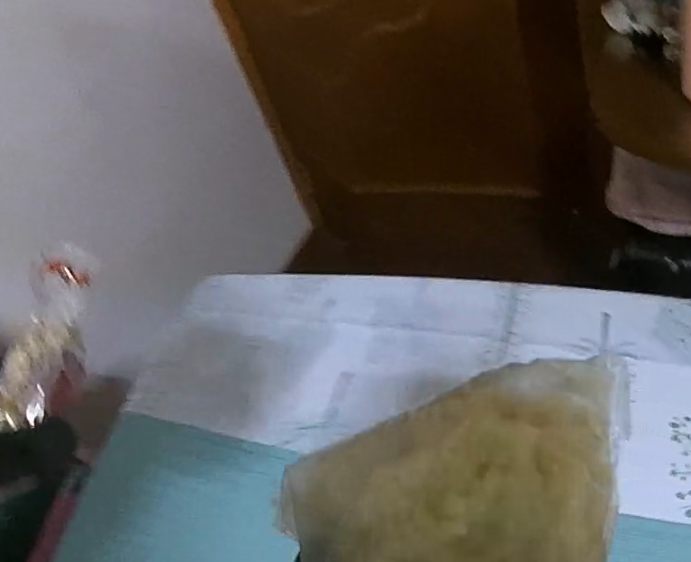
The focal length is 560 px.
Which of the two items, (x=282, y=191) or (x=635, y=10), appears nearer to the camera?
(x=635, y=10)

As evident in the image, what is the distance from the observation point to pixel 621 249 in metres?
0.879

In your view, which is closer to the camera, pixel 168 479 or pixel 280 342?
pixel 168 479

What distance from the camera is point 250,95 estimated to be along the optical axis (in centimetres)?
144.6

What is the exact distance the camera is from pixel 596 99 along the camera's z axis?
63.0cm

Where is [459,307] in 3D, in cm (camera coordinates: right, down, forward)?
(10.3, 2.4, 49.6)

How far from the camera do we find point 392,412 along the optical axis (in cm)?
43.7

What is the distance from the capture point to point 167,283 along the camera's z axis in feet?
4.192

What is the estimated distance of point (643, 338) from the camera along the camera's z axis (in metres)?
0.403

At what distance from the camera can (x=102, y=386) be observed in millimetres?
1116

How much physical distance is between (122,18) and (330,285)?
3.023 ft

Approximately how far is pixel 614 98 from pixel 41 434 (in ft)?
2.288

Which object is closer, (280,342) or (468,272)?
(280,342)

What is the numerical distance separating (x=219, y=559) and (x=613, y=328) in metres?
0.379

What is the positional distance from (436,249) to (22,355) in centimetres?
146.7

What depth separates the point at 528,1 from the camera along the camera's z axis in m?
0.994

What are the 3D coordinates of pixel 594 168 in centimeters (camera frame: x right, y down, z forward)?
(56.5, -28.7, 118.9)
